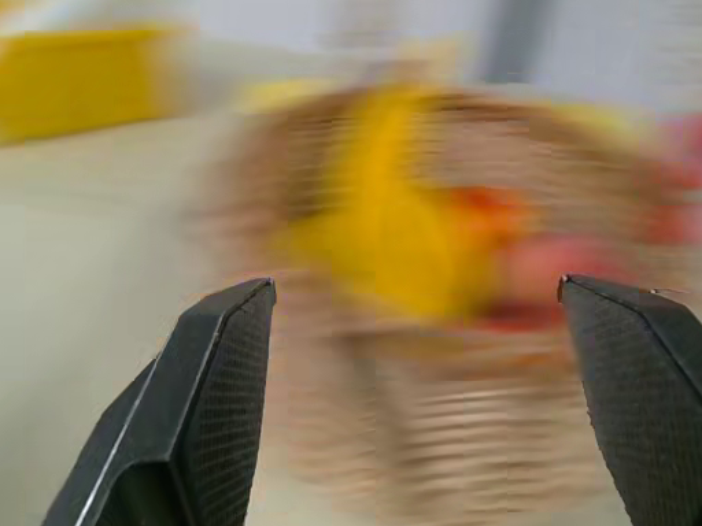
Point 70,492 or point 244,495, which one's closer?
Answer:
point 70,492
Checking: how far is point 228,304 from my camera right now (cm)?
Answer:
8.0
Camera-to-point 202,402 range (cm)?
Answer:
6.3
